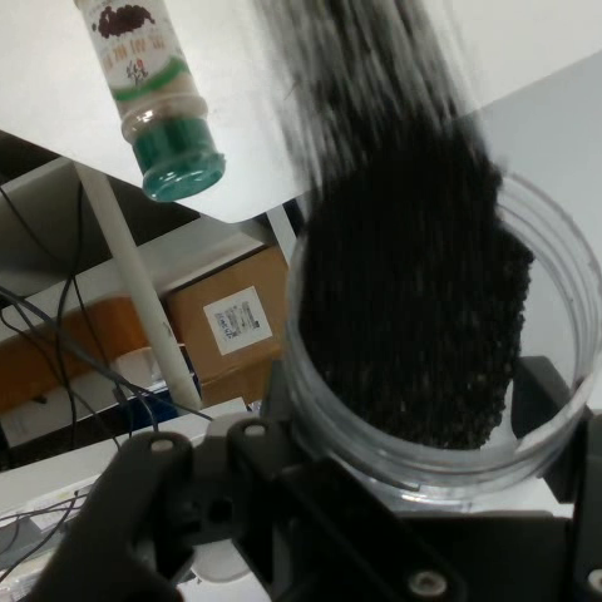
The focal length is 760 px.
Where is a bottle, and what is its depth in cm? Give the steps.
Pixel: (162, 107)
Edge pixels: (117, 103), (193, 76)
Apparent span = √((193 − 117)² + (103 − 76)²) = 81 px
True span ≈ 3.4 cm
Depth = focal length × true span / apparent span = 760 × 3.4 / 81 = 31.9 cm
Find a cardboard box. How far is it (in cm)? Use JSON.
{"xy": [230, 316], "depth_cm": 133.4}
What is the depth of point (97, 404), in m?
1.249
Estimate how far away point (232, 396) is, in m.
1.318
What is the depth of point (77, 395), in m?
1.240
